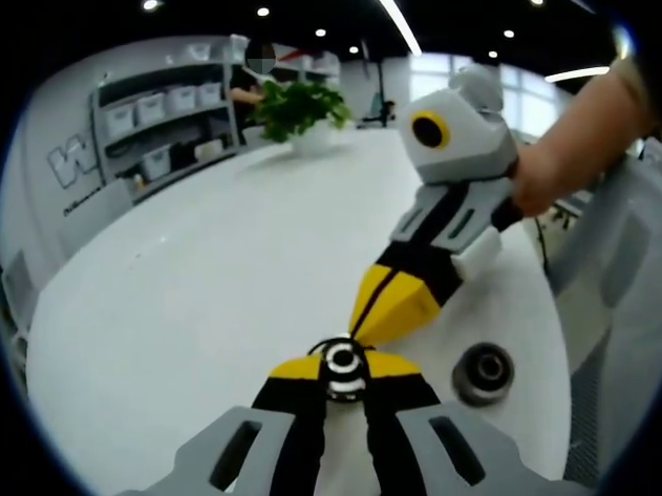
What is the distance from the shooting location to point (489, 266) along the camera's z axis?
0.19 metres

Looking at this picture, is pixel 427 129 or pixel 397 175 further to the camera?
pixel 397 175

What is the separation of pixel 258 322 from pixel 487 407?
0.607 ft

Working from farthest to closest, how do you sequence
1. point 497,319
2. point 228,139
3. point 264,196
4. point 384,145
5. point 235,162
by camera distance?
point 228,139
point 235,162
point 384,145
point 264,196
point 497,319

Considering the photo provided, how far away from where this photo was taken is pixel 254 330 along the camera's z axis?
0.544 ft

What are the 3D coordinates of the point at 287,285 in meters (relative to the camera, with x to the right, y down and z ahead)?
(-0.041, 0.036, 0.207)

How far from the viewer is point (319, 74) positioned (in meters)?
3.16

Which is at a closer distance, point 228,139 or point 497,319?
point 497,319

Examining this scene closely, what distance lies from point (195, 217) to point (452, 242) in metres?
0.46

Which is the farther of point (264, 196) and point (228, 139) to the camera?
point (228, 139)

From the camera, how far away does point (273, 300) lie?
0.636ft

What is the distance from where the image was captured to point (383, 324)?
0.11m

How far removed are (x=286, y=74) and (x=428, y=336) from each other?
377.8 centimetres

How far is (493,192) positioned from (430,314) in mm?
82

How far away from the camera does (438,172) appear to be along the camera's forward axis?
0.476 ft

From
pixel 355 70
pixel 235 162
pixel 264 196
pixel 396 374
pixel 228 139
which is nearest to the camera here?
pixel 396 374

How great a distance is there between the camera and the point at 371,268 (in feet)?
0.48

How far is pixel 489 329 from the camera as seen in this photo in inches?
5.35

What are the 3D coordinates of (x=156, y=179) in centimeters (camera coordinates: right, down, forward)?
(-160.9, -63.3, 152.5)

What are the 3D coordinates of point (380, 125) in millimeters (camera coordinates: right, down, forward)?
(436, -1113, 1770)

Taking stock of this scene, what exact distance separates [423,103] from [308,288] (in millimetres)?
177

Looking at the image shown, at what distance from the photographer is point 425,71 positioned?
332.8 centimetres

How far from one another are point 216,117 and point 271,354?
3041 millimetres
